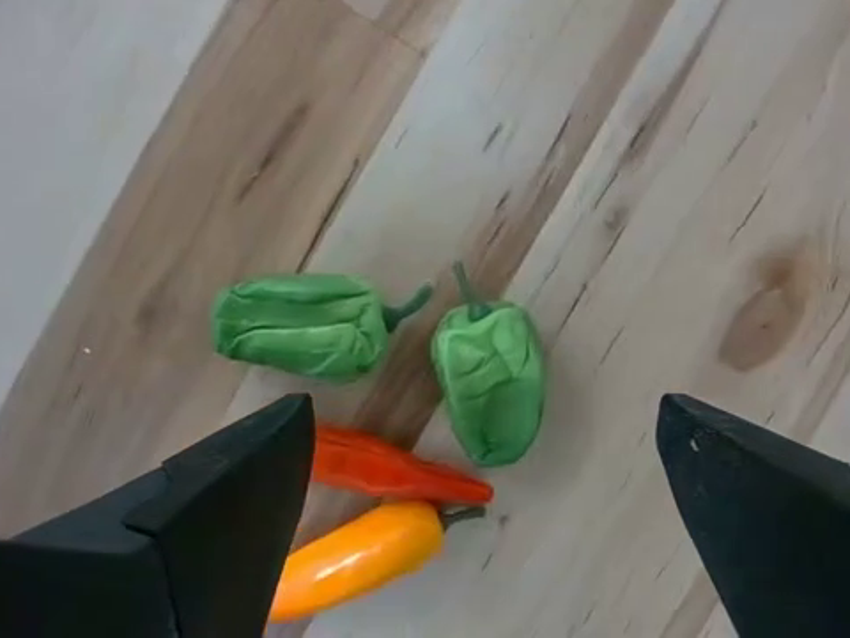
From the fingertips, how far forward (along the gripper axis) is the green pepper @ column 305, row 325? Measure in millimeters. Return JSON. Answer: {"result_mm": 17}
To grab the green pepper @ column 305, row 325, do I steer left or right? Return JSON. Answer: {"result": "left"}
